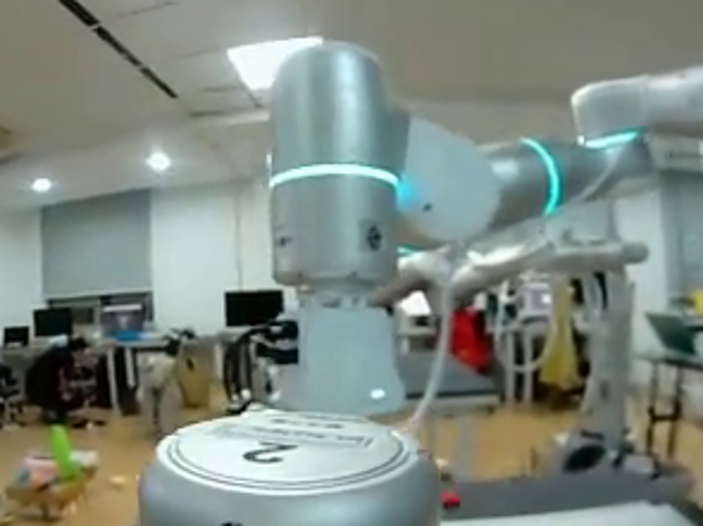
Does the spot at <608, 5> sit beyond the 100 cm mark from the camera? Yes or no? Yes
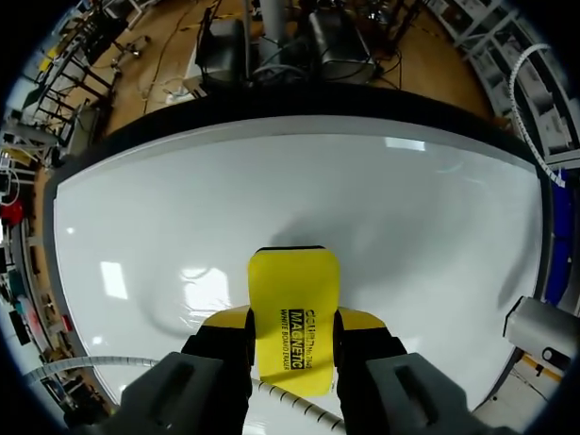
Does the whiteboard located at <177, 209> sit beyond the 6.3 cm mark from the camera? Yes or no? Yes
